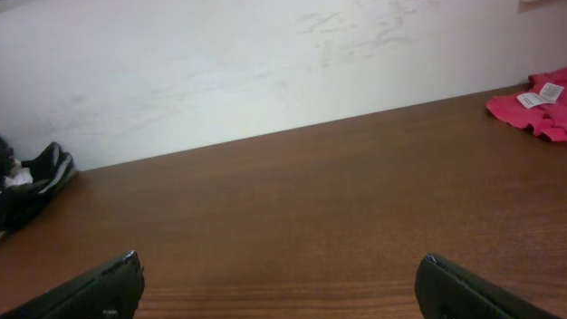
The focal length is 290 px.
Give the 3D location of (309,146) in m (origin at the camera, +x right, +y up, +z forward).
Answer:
(0.047, 0.024, 0.546)

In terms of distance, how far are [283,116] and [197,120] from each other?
19.8 cm

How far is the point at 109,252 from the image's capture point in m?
0.42

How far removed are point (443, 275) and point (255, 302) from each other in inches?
9.56

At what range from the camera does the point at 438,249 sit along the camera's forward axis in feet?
0.93

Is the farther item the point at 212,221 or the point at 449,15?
the point at 449,15

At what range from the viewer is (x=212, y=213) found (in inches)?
17.33

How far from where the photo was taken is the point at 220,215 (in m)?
0.43

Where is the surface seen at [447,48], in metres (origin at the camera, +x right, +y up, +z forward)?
(0.299, 0.202, 0.535)

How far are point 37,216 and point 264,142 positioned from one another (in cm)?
48.8

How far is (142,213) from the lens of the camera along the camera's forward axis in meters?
0.49

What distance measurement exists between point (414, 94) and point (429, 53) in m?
0.08

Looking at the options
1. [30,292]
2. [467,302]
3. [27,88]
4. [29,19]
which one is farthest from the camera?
[27,88]

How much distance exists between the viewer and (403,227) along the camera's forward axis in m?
0.32

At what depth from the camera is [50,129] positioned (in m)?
0.70

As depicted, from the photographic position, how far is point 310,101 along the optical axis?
62.1cm

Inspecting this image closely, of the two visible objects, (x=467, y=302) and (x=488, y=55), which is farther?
(x=488, y=55)

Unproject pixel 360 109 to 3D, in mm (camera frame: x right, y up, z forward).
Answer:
(161, 106, 620)

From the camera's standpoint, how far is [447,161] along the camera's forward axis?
39.6 centimetres

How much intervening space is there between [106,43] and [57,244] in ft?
1.30

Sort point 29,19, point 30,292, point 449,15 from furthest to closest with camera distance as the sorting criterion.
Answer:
1. point 29,19
2. point 449,15
3. point 30,292

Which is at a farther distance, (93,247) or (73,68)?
(73,68)

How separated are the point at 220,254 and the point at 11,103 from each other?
0.69 meters
